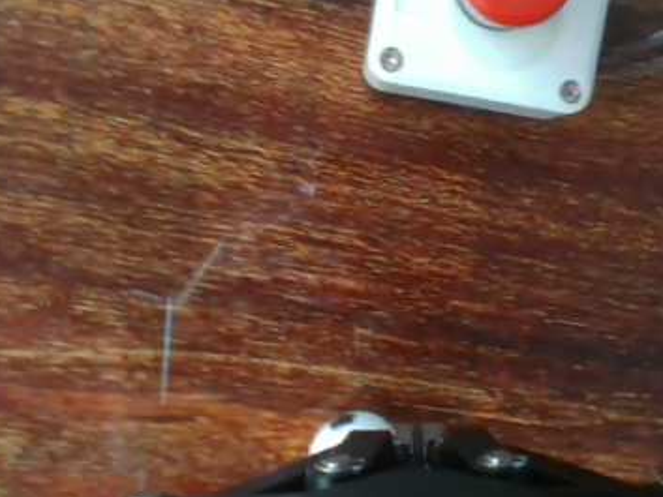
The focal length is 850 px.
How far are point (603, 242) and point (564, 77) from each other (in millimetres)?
98

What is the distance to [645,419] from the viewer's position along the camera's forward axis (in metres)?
0.341

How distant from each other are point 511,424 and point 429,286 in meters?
0.066

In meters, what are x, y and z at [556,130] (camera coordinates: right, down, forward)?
(0.090, -0.047, 0.329)

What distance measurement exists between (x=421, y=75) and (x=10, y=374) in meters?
0.193

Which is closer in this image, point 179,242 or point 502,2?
point 502,2

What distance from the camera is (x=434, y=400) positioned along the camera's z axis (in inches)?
13.36

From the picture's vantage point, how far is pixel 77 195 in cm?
32.9

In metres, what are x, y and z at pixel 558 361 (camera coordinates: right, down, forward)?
(0.092, 0.046, 0.338)

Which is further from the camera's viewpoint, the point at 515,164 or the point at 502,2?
the point at 515,164

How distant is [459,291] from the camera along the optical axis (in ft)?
1.099

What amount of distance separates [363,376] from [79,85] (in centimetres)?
15.3

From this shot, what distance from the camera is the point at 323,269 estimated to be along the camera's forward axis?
33.4 centimetres

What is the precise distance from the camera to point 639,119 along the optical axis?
0.329 metres

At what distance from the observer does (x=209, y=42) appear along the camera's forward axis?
0.325 metres

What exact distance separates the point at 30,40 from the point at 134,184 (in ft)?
0.209

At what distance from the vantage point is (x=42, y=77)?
32.5 cm

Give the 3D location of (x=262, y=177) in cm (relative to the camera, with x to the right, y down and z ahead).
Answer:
(-2.6, -2.7, 33.0)

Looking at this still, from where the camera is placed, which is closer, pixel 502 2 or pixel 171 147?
pixel 502 2

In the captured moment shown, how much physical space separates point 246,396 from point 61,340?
0.072 m

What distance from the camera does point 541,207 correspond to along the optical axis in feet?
1.090
